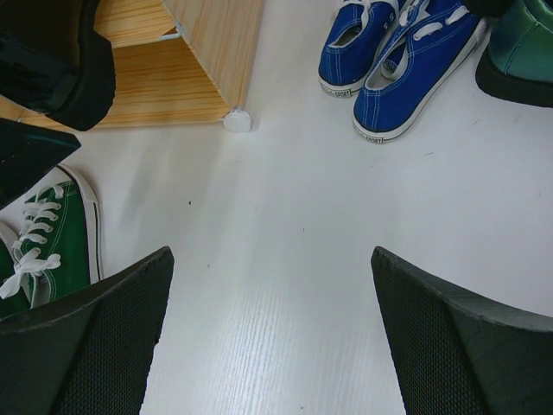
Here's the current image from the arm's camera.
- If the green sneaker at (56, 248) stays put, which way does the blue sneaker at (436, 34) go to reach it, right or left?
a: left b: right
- a
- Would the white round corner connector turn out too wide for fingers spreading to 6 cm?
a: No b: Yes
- a
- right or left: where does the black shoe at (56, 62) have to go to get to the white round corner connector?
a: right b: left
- a
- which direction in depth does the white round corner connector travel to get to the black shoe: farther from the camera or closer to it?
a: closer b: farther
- a
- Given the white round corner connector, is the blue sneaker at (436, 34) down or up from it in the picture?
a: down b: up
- b
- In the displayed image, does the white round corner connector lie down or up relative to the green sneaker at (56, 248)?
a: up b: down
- a
